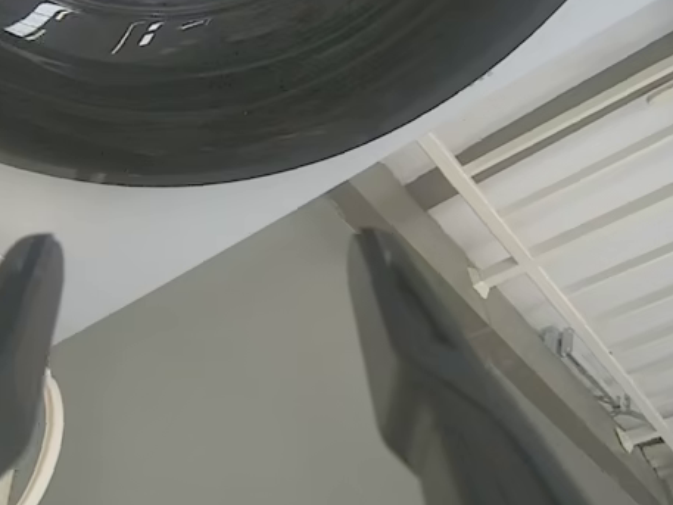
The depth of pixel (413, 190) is 2.05 m.
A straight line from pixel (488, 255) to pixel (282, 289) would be 1.04 m long.
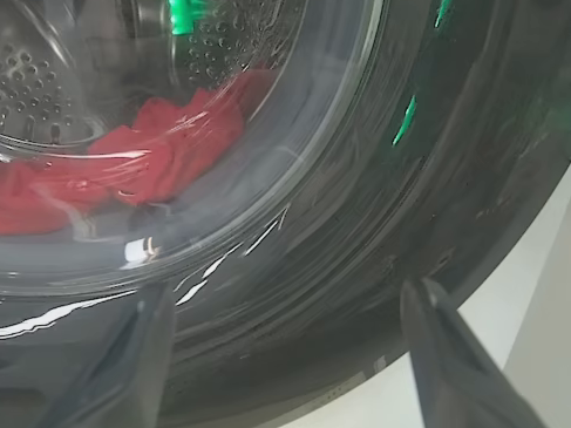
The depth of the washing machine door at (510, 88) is 0.25 m.
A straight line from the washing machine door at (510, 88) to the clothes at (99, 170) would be 0.23 m long.
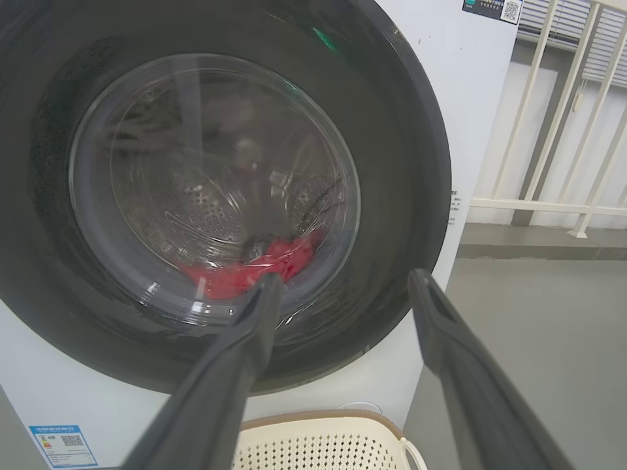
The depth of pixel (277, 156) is 0.41 m.
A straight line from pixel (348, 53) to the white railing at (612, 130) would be 1.84 m long.
